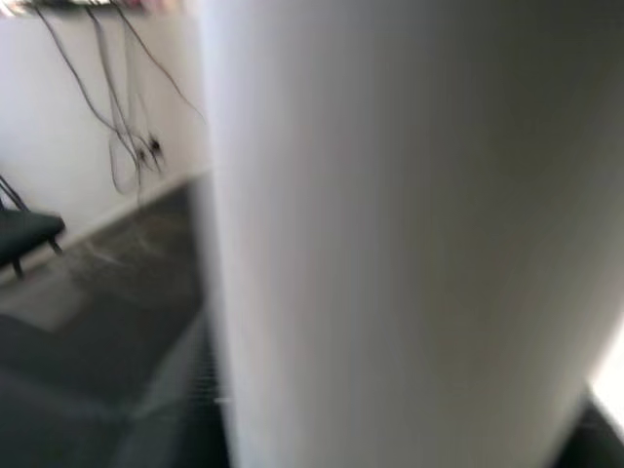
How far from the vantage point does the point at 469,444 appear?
0.06 meters

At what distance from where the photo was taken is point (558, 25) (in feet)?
0.13

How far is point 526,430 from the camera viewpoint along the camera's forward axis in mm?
63

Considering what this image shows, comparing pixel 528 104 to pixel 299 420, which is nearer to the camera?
pixel 528 104

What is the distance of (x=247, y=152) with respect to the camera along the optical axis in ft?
0.17

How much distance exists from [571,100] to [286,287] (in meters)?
0.04

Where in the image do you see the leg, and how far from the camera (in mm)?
(390, 235), 48 mm

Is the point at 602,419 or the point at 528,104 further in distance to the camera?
the point at 602,419

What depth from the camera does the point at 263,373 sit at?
6.2 centimetres

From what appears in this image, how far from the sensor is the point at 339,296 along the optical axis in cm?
5.2

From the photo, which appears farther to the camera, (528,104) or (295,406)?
(295,406)

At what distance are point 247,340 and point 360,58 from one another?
0.139 ft

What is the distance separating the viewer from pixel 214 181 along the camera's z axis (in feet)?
0.18

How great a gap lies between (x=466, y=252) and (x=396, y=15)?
0.03m

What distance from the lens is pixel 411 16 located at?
0.04 metres

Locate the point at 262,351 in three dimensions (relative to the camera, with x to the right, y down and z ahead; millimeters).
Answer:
(-7, 18, 60)

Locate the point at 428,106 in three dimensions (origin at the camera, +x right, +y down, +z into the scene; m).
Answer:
(0.013, -0.014, 0.043)
